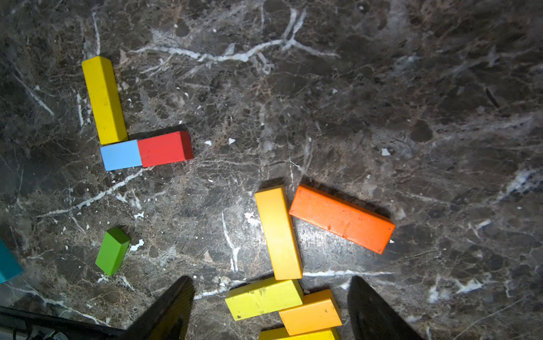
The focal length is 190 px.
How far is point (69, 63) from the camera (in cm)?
24.1
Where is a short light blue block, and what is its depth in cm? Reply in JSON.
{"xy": [121, 156], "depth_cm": 22.5}
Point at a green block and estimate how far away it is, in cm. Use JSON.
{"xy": [116, 242], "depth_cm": 25.2}
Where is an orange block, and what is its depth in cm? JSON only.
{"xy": [355, 223], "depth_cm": 17.0}
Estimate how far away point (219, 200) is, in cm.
21.8
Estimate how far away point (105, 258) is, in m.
0.262
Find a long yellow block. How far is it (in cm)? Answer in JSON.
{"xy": [100, 83], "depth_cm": 21.6}
